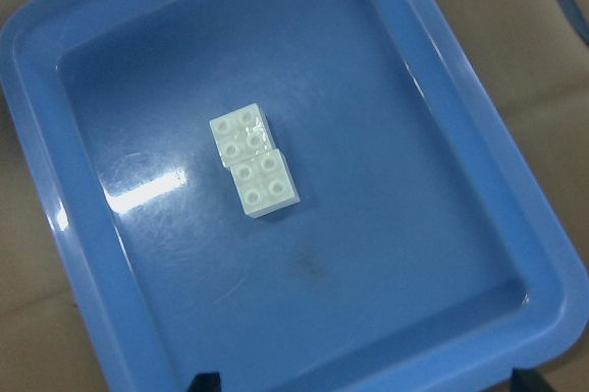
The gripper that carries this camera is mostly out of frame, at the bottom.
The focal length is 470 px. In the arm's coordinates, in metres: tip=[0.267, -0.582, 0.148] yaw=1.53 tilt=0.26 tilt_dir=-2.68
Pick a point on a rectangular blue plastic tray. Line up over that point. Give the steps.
Rectangular blue plastic tray: at (350, 312)
Spot straight below the gripper: (377, 327)
Offset right in the picture ≈ -0.017 m
Offset up in the picture ≈ 0.009 m
Picture right, in the arm's axes = (cos(yaw), sin(yaw)) = (cos(1.53), sin(1.53)) = (0.041, 0.999)
Picture up, in the arm's axes = (-sin(yaw), cos(yaw)) = (-0.999, 0.041)
Move = offset right * picture right + offset up * picture up = -0.017 * (0.041, 0.999) + 0.009 * (-0.999, 0.041) = (-0.010, -0.017) m
New position = tip + move = (0.267, -0.582) + (-0.010, -0.017) = (0.257, -0.599) m
Distance to move = sqrt((-0.010)^2 + (-0.017)^2) = 0.01972 m
Lined up to begin with (within 0.02 m)? 0.01972 < 0.02, so yes
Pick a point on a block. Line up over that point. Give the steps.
Block: at (261, 177)
Spot straight below the gripper: (377, 327)
Offset right in the picture ≈ -0.069 m
Offset up in the picture ≈ 0.096 m
Picture right, in the arm's axes = (cos(yaw), sin(yaw)) = (cos(1.53), sin(1.53)) = (0.041, 0.999)
Picture up, in the arm's axes = (-sin(yaw), cos(yaw)) = (-0.999, 0.041)
Move = offset right * picture right + offset up * picture up = -0.069 * (0.041, 0.999) + 0.096 * (-0.999, 0.041) = (-0.099, -0.065) m
New position = tip + move = (0.267, -0.582) + (-0.099, -0.065) = (0.168, -0.647) m
Distance to move = sqrt((-0.099)^2 + (-0.065)^2) = 0.118 m
Lined up to begin with (within 0.02 m)? 0.118 >= 0.02, so no
